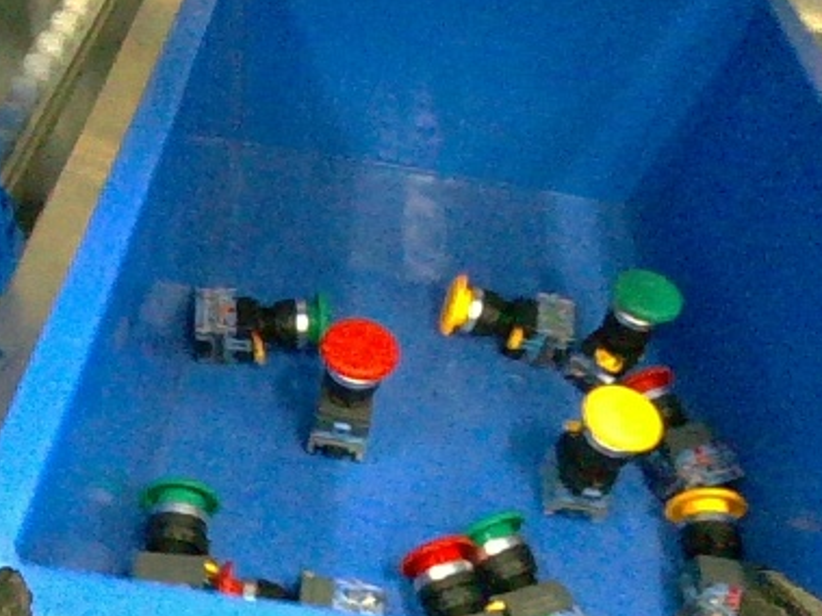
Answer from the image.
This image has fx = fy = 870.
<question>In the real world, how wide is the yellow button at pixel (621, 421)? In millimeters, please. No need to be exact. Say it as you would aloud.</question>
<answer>Forty millimetres.</answer>
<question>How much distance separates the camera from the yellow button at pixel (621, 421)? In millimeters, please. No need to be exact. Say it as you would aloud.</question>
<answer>Four hundred fourteen millimetres.</answer>
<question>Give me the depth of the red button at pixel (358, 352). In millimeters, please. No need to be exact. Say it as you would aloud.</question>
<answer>Four hundred twenty-five millimetres.</answer>
